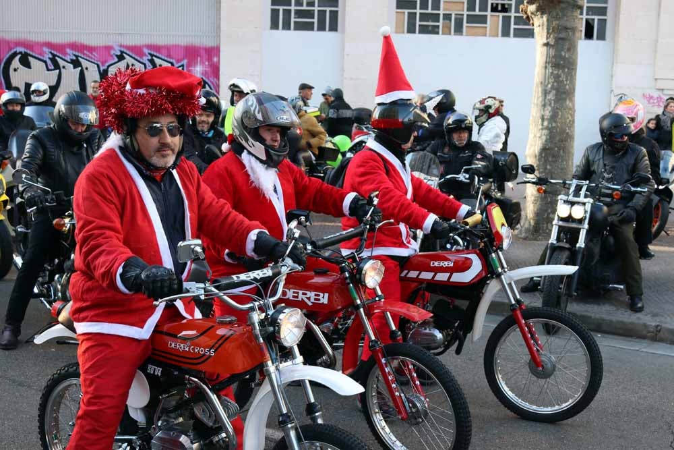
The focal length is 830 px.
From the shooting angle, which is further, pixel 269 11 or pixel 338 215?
pixel 269 11

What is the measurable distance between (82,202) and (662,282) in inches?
269

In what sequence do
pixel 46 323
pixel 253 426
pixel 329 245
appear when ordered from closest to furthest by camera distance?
pixel 253 426
pixel 329 245
pixel 46 323

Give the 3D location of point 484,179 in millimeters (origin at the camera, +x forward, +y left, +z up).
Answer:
(8391, -1481, 461)

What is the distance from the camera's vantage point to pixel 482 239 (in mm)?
5000

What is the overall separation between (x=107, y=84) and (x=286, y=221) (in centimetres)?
154

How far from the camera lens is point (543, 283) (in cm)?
671

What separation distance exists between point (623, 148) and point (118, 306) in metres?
5.59

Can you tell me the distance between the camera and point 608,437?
4816 millimetres

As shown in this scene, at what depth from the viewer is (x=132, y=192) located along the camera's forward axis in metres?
3.38

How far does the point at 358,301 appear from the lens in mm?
4301

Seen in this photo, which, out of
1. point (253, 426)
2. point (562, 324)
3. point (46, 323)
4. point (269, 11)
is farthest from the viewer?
point (269, 11)

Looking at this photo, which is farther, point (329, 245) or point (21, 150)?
point (21, 150)

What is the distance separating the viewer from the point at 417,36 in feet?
68.3

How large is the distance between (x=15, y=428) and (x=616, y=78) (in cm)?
1836

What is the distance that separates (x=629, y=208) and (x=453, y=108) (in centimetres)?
474

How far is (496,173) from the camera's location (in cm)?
825

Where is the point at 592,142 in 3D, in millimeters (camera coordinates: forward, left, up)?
(20078, -6138, 1978)

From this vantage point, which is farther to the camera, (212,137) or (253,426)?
(212,137)

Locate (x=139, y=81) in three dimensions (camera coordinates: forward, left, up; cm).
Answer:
(342, 81, 59)

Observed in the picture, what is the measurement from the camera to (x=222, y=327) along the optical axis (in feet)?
10.8

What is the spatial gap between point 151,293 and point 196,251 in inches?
8.7

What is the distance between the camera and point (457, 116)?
342 inches
